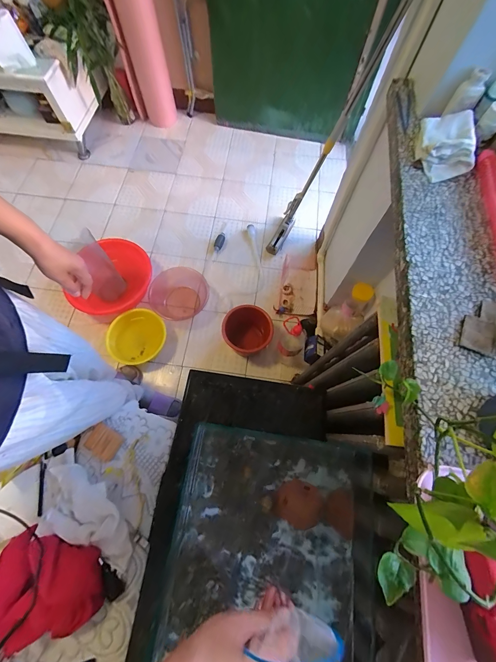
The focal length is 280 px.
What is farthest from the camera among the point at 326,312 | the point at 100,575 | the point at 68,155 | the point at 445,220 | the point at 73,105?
the point at 68,155

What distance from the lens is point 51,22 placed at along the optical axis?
1230 mm

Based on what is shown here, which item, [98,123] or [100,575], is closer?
[100,575]

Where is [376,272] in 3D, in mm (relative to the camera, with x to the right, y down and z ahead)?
(494, -226, 1062)

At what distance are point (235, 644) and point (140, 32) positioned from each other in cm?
203.3

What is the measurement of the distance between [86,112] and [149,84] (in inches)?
14.40

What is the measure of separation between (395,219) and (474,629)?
58.2 centimetres

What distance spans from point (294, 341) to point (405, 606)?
96.4cm

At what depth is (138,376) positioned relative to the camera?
1.25 metres

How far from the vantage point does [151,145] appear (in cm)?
166.4

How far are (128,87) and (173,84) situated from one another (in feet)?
0.81

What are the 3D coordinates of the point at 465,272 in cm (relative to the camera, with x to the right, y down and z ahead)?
(35.6, -9.6, 45.2)

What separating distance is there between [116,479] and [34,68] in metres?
1.70

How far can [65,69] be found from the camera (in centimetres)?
127.4

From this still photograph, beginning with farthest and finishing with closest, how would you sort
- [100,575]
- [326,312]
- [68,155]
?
[68,155], [326,312], [100,575]

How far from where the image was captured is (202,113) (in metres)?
1.65

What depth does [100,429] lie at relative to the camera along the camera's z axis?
70.7 centimetres

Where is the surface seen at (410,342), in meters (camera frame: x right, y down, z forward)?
(0.249, 0.018, 0.423)

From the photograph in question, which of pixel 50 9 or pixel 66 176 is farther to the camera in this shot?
pixel 66 176

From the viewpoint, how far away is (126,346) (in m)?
1.26

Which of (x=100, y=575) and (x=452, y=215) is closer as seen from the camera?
(x=452, y=215)

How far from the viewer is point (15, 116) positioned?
4.818ft

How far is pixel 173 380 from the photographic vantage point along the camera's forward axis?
4.165 ft
